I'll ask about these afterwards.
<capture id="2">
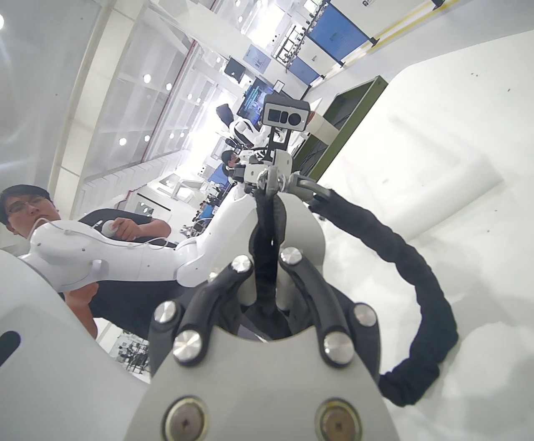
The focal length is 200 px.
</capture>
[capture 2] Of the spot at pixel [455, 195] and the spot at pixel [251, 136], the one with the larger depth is the spot at pixel [251, 136].
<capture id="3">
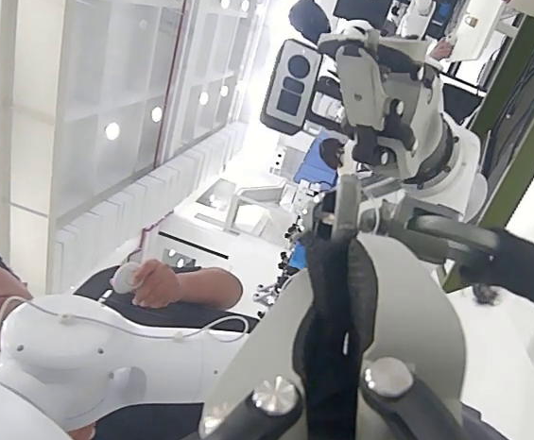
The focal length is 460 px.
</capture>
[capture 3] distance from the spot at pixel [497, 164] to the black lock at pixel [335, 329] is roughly 2.9 feet
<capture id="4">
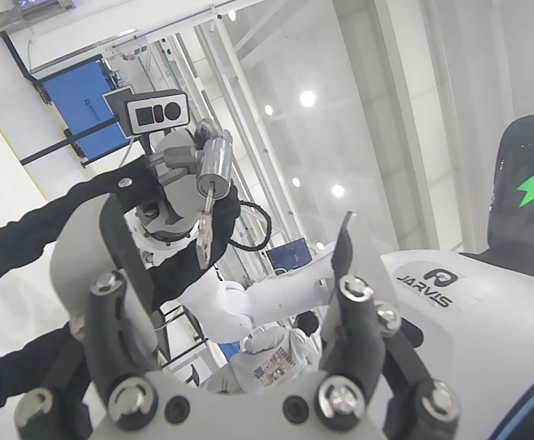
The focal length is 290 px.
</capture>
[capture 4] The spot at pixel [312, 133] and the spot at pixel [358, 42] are 5.4 feet apart.
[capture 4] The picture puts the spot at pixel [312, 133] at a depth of 17.7 feet.
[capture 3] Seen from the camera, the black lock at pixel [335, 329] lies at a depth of 0.4 feet.
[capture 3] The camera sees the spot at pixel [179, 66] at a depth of 21.6 feet.
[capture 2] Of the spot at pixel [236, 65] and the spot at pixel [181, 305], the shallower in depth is the spot at pixel [181, 305].
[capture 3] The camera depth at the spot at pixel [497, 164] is 2.8 feet.
